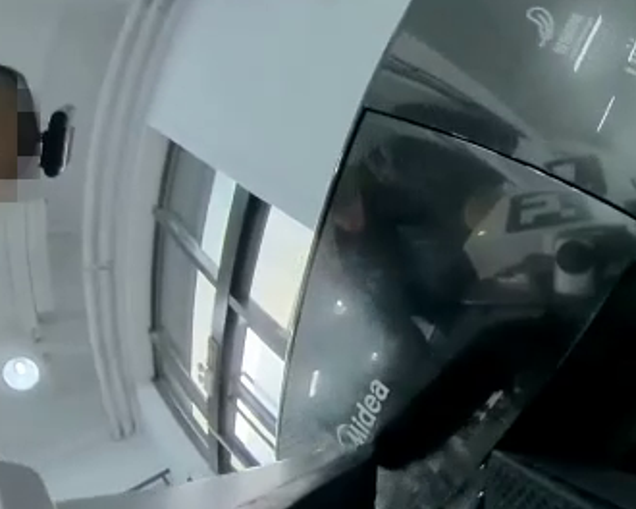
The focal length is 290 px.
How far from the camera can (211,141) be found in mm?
2008

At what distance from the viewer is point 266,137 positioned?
1.59 metres

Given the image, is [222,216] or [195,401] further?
[195,401]

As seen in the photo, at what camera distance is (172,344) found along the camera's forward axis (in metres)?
3.70

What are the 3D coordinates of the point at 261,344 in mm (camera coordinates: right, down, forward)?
(-456, 666, 2270)

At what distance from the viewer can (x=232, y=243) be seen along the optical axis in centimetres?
226.7

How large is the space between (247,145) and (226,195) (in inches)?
33.74

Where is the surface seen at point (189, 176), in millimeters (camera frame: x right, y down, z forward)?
(-1283, -771, 3040)

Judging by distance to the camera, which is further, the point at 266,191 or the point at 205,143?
the point at 205,143

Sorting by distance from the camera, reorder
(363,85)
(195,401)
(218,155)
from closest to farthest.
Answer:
(363,85) → (218,155) → (195,401)

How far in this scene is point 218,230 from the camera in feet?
8.54

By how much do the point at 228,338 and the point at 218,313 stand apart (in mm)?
222

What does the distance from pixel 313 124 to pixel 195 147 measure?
119.8 centimetres

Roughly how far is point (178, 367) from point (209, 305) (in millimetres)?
1512

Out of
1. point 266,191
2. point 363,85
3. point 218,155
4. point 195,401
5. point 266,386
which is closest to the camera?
point 363,85

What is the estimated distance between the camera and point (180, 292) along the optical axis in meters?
3.24

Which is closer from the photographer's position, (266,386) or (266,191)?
(266,191)

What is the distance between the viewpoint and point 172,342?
12.103 feet

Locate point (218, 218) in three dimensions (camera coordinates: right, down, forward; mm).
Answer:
(-830, -301, 2596)

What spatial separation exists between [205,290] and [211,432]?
5.179 feet

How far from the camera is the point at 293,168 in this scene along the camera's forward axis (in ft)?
4.73

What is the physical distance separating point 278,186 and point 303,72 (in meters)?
0.56

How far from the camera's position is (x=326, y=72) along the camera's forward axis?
130.6cm
